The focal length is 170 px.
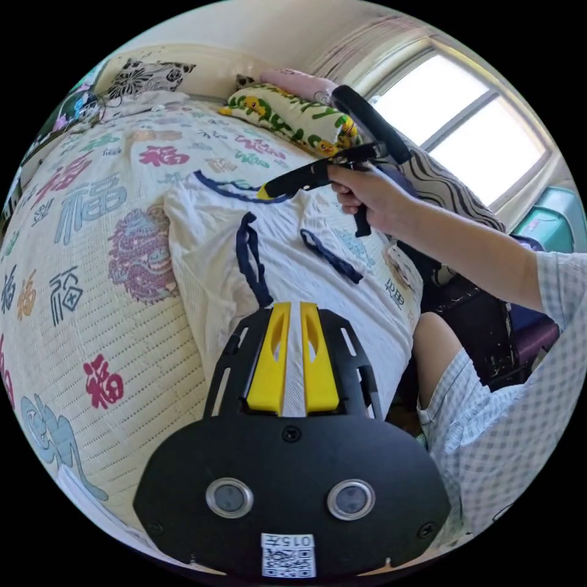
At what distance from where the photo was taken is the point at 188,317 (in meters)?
0.145

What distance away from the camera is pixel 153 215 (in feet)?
0.526

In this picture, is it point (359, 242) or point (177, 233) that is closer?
point (177, 233)

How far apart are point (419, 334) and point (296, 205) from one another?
1.591 ft

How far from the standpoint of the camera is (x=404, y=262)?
47.5 cm

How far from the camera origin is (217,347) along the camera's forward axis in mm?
149

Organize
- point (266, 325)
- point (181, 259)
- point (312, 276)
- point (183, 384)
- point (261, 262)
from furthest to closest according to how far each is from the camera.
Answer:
point (312, 276) → point (261, 262) → point (181, 259) → point (183, 384) → point (266, 325)

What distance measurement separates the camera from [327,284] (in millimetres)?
267

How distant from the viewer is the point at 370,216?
193 millimetres

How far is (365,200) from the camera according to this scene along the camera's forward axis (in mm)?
176

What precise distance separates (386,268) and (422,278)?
0.152 metres

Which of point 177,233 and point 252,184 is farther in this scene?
point 252,184

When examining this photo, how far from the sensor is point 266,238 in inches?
9.55

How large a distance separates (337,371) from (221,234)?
0.696ft

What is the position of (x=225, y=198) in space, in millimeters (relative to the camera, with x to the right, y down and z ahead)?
(-114, -164, 237)

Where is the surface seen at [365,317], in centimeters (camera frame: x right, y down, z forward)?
(12.2, 3.1, 28.5)

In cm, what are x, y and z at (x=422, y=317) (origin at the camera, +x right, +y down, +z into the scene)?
(41.0, 5.6, 46.6)

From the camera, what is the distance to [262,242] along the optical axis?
0.234 meters

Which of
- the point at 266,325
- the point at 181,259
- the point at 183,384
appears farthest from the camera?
the point at 181,259

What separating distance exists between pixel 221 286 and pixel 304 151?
3.129ft

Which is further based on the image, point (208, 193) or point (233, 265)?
point (208, 193)

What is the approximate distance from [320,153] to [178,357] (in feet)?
3.577

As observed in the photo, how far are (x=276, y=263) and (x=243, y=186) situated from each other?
186 mm
